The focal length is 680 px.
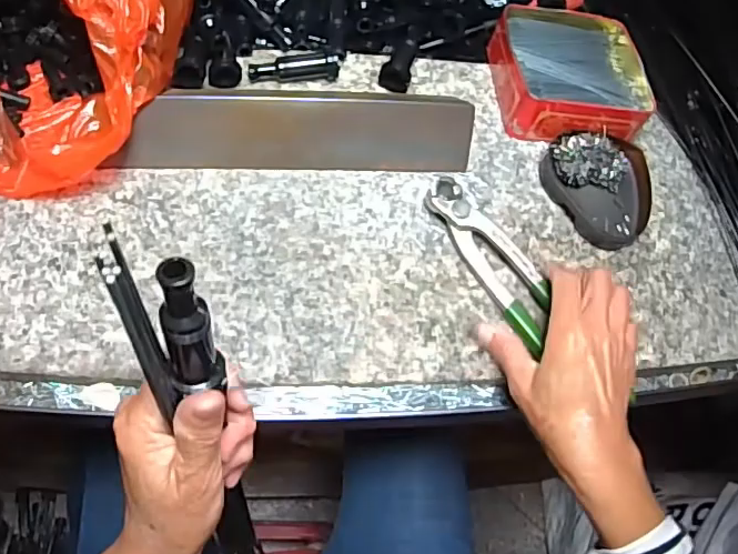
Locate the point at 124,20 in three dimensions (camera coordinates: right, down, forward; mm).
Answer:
(-147, -157, 376)

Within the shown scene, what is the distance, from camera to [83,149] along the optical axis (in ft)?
1.269

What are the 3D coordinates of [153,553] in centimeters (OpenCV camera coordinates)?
(-9.4, 13.0, 28.5)

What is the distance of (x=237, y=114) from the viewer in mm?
442

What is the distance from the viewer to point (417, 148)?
476mm

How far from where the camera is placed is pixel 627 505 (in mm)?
358

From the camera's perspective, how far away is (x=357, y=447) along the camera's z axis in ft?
2.090

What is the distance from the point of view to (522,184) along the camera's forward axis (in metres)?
0.501

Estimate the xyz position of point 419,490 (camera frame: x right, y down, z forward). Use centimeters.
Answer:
(5.0, 19.3, 60.0)

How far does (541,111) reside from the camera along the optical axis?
0.495m

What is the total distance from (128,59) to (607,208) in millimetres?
361

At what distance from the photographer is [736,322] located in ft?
1.615

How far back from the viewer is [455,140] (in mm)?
480
